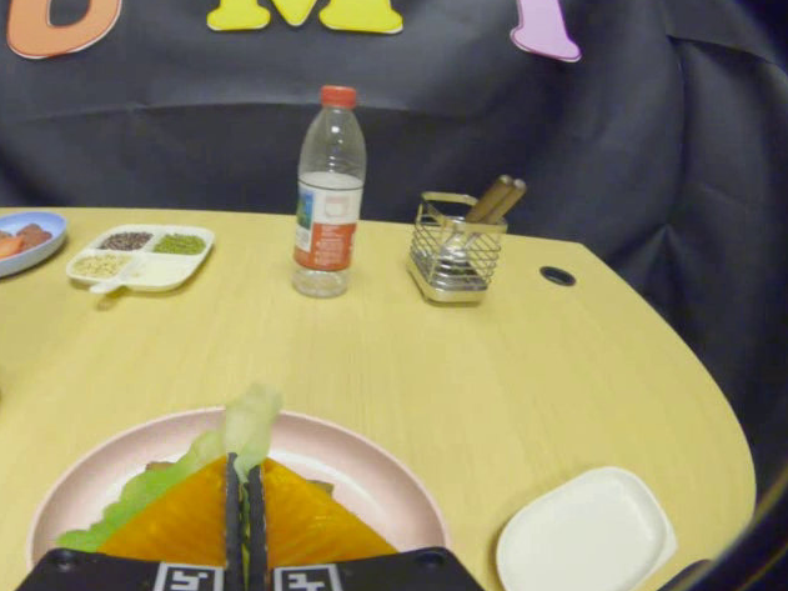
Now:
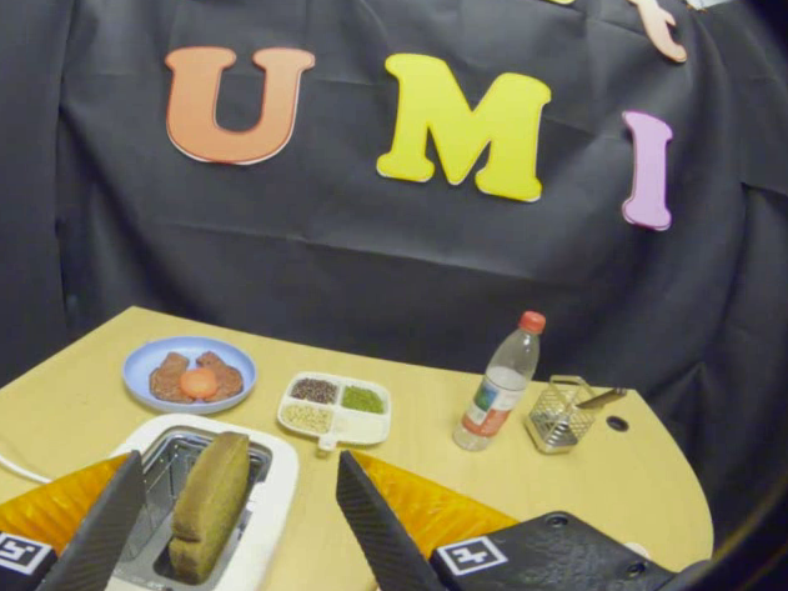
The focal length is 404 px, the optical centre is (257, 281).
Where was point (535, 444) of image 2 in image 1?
[420, 290]
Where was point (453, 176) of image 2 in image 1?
[293, 18]
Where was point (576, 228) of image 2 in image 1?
[455, 54]
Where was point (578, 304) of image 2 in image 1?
[479, 140]
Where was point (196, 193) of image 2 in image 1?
[37, 88]
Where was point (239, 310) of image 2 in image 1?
[91, 194]
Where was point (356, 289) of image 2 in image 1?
[203, 149]
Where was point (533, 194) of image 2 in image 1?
[393, 25]
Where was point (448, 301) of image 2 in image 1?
hidden
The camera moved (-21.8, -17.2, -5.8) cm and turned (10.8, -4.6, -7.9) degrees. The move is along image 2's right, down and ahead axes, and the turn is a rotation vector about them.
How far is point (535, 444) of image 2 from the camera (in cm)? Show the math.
Match in image 1: (420, 290)
Lens distortion: too large to triangulate
Estimated depth ≈ 46.4 cm
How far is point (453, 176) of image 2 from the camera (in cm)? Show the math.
Match in image 1: (293, 18)
Lens distortion: too large to triangulate
Estimated depth ≈ 72.7 cm
